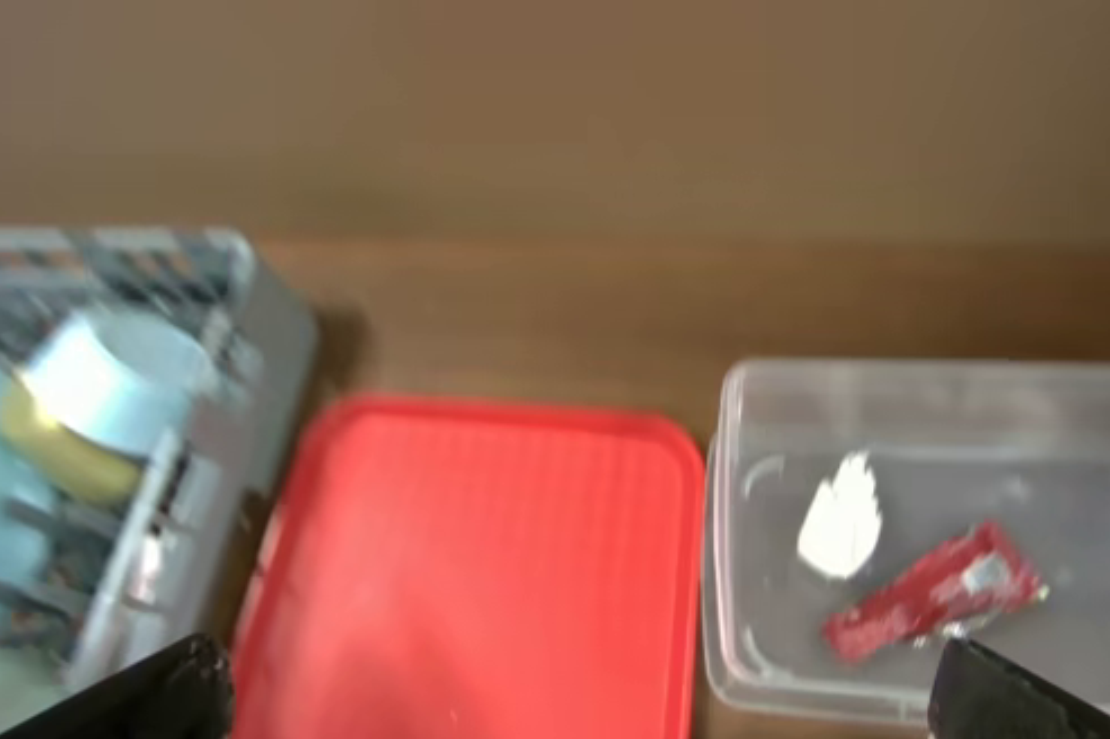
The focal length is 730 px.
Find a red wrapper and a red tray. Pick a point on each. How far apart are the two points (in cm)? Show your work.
Red wrapper: pixel (971, 577), depth ≈ 44.4 cm
Red tray: pixel (464, 668), depth ≈ 47.1 cm
Difference across the image ≈ 32.0 cm
Depth difference = 47.1 − 44.4 = 2.7 cm
Straight-line distance = √(difference across the image² + depth difference²) = √(32.0² + 2.7²) = 32.1 cm
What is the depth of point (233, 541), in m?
0.514
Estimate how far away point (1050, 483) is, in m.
0.481
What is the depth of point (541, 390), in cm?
56.5
